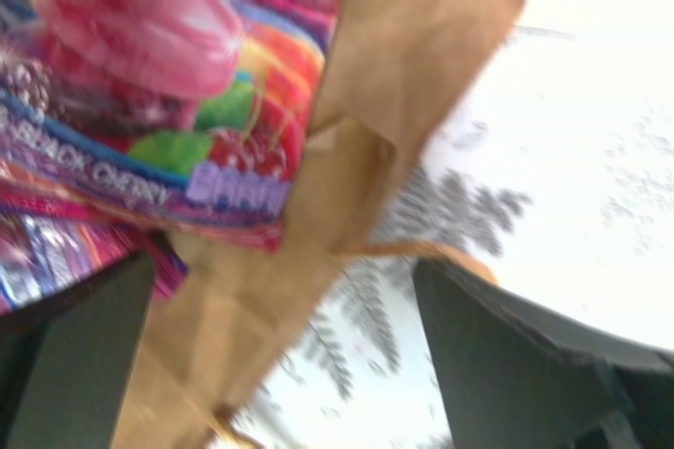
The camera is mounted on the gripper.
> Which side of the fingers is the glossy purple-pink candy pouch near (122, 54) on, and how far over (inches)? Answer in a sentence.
I need to move sideways to line up with the glossy purple-pink candy pouch near (122, 54), and the move is 1.4 inches to the left.
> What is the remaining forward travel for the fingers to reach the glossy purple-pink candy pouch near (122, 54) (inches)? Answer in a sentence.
The axial distance from the jaws to the glossy purple-pink candy pouch near (122, 54) is 0.6 inches.
